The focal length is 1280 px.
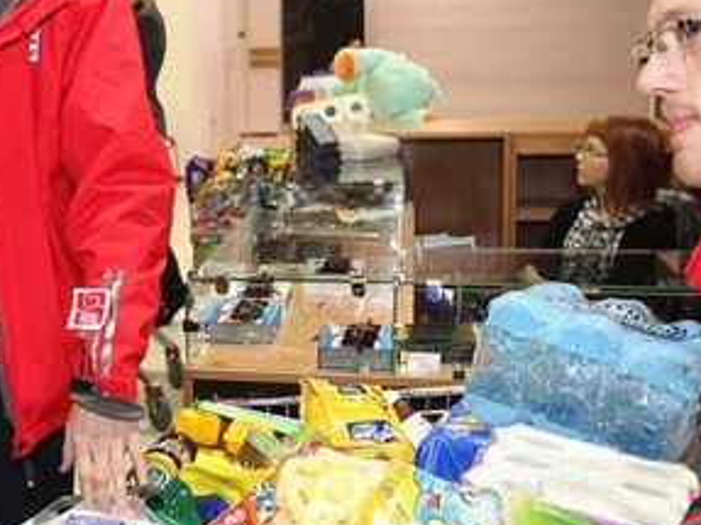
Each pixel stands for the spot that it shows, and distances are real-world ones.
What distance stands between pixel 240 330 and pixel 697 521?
1.82 meters

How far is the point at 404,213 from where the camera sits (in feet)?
16.0

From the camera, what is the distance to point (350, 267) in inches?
130

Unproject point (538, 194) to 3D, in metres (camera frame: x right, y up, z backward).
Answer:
(0.99, 0.36, -7.10)

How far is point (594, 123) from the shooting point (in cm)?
471

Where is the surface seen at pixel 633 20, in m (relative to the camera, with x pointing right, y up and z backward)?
(2.55, 2.21, -12.33)

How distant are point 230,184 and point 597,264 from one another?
2.01 m

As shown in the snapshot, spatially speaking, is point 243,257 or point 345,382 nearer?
point 345,382

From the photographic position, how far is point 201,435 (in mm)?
2125

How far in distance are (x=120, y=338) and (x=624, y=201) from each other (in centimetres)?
270

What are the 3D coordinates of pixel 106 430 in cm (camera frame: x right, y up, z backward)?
(-40, -27, -205)

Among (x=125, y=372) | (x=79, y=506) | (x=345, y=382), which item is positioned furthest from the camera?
(x=345, y=382)

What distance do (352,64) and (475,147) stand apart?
769 millimetres

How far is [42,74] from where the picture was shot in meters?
2.19

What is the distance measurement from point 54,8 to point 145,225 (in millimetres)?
408

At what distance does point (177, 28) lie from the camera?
9887mm

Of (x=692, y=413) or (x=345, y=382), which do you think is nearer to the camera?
(x=692, y=413)

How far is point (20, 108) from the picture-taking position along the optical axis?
2.18 metres

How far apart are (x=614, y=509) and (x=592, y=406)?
34cm

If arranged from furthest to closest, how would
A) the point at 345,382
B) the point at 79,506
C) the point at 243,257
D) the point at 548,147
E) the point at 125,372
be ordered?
the point at 548,147 > the point at 243,257 > the point at 345,382 > the point at 125,372 > the point at 79,506

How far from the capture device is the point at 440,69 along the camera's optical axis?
41.3 feet

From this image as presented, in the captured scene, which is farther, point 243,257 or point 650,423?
point 243,257

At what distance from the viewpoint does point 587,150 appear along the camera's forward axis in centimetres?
461
